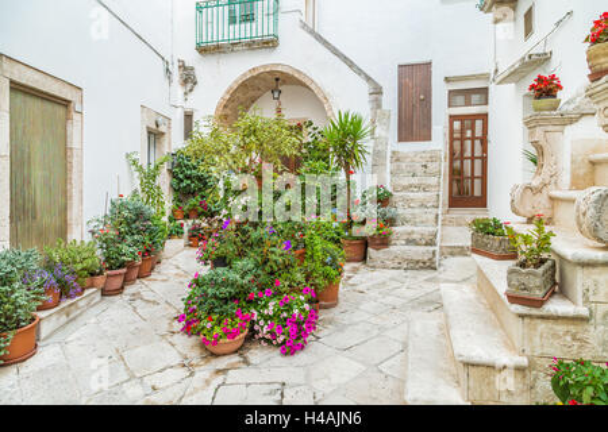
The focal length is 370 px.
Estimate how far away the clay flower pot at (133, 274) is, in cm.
453.1
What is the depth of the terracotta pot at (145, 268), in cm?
485.5
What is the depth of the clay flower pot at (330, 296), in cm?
366.8
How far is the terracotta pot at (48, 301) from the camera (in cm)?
311.7
